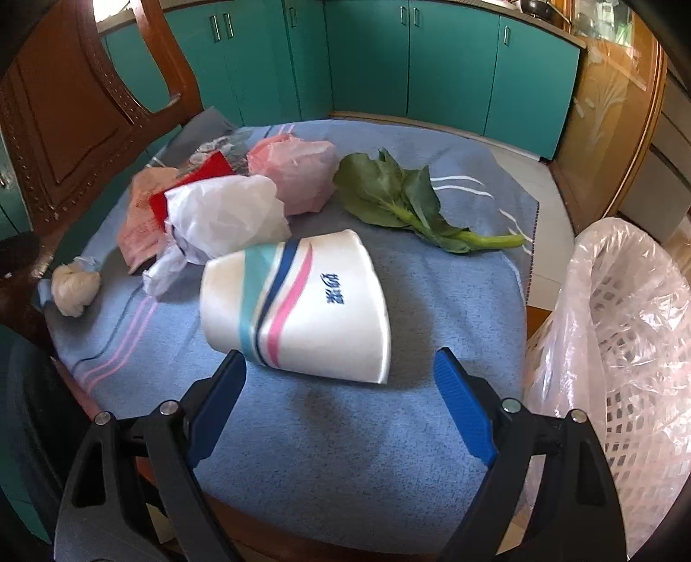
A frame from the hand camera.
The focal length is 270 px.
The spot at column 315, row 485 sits 9.5 centimetres from the camera.
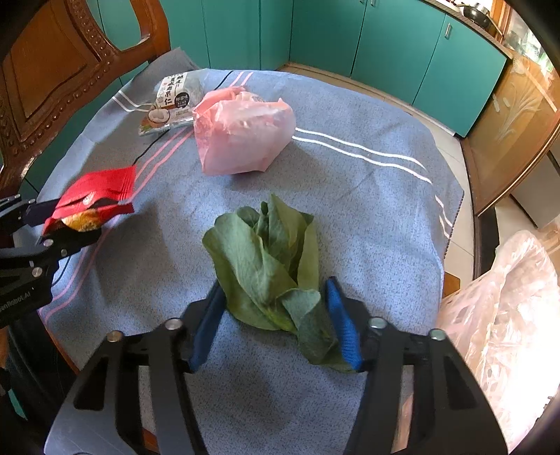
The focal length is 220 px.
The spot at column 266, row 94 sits 21.3 centimetres from the camera.
